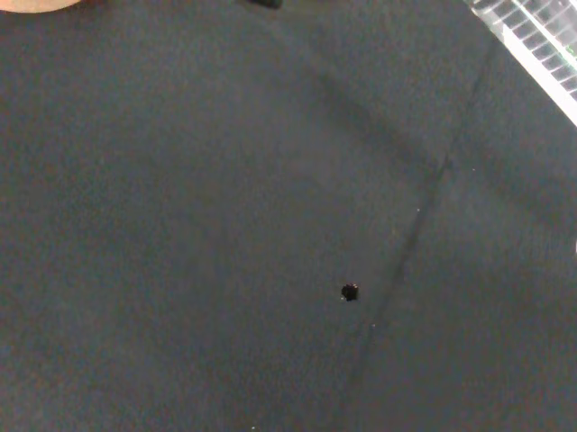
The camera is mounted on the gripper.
how much further back is the surface at x=196, y=63 compared to the surface at x=1, y=164
I need it in cm. Format: JSON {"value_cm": 3.7}
Of the surface at x=28, y=256 and the surface at x=435, y=31, is the latter farther from the camera? Format: JSON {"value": true}
How far does the camera sit from the surface at x=4, y=371? I need it in cm. Format: JSON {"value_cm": 19.5}
Need depth of the surface at x=108, y=20 from the camera. I need it in cm. Format: JSON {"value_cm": 23.4}
